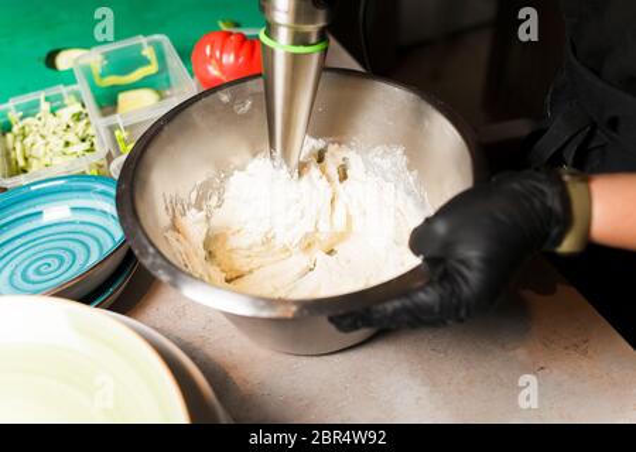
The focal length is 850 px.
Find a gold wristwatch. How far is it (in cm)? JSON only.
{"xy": [577, 212], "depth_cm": 66.7}
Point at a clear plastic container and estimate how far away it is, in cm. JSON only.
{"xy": [130, 76], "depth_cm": 101.8}
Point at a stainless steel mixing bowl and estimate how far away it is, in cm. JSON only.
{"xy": [242, 137], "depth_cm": 83.0}
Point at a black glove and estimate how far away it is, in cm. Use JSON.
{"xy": [474, 250], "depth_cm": 64.2}
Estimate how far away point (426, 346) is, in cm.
75.3
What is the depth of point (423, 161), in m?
0.794
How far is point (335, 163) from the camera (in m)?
0.855
